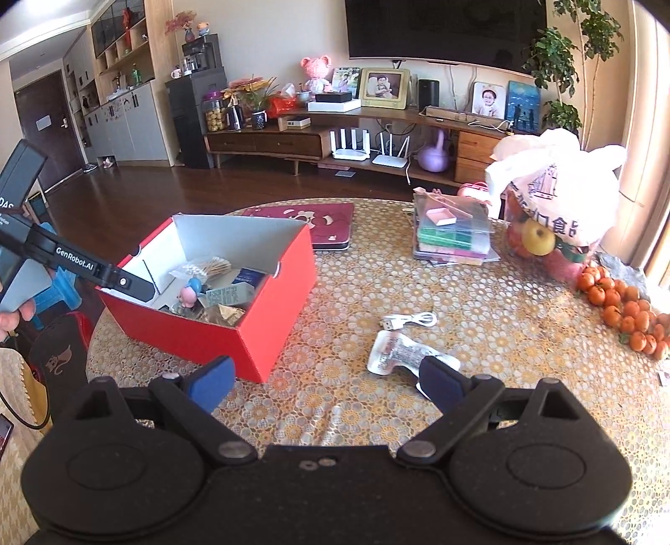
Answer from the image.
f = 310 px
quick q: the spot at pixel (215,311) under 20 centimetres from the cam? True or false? false
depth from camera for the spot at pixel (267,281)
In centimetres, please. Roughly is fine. The spot at pixel (267,281) sits about 35 centimetres away.
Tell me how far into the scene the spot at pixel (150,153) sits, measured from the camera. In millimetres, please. I'd say 2802 millimetres.
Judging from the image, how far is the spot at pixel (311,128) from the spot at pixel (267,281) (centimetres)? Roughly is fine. Around 178 centimetres.
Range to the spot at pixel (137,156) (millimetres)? Estimated at 2965 millimetres.
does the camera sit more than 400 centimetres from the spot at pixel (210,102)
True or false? false
